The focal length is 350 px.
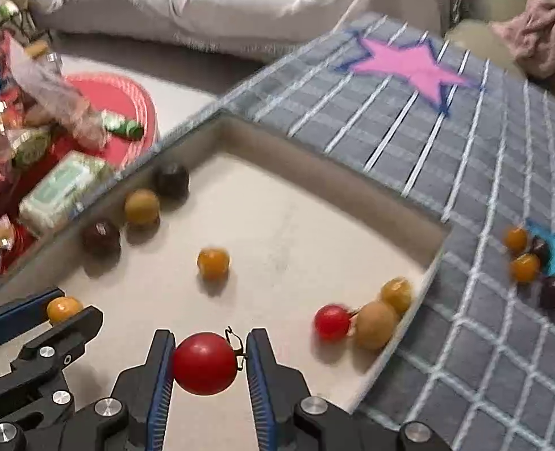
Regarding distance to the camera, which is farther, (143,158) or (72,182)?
(72,182)

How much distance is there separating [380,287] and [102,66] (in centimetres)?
192.8

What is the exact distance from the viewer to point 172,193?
0.842ft

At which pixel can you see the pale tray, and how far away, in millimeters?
[274,228], 247 millimeters

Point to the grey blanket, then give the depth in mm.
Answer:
(501, 354), 195 mm

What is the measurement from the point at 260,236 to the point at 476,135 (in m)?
0.280

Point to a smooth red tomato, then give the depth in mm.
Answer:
(204, 363), 102 mm

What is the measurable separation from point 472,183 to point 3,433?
354 millimetres

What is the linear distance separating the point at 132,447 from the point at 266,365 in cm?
4.6

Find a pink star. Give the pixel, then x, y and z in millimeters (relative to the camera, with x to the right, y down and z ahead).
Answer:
(410, 65), at (195, -222, 428)

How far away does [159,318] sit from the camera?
20.2cm

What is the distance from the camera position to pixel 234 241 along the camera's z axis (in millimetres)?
239

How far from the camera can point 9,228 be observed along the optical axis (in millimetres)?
410

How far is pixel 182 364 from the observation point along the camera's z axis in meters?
0.102

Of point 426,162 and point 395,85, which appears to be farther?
point 395,85

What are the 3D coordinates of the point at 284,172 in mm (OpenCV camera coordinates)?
(6, -42, 278)

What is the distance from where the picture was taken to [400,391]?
182 millimetres

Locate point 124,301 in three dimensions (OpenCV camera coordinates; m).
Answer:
(-0.098, 0.049, 0.207)

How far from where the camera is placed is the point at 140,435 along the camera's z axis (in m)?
0.063

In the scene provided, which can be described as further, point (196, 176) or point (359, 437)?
point (196, 176)

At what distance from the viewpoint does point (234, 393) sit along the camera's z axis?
0.177 m
